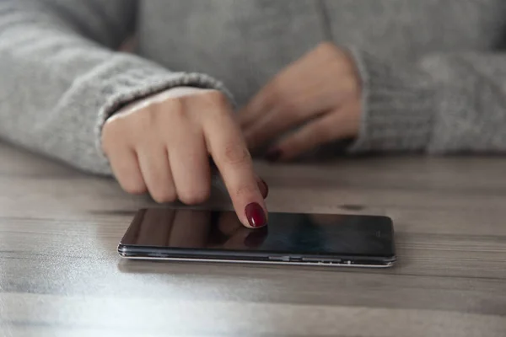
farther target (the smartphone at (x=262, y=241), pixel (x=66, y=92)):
Pixel (x=66, y=92)
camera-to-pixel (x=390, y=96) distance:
65.3 centimeters
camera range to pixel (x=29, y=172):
61.7 centimeters
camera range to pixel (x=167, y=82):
58.0 centimeters
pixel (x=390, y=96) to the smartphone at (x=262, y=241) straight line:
22.0 centimeters
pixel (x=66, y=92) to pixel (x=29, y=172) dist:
6.3 centimeters
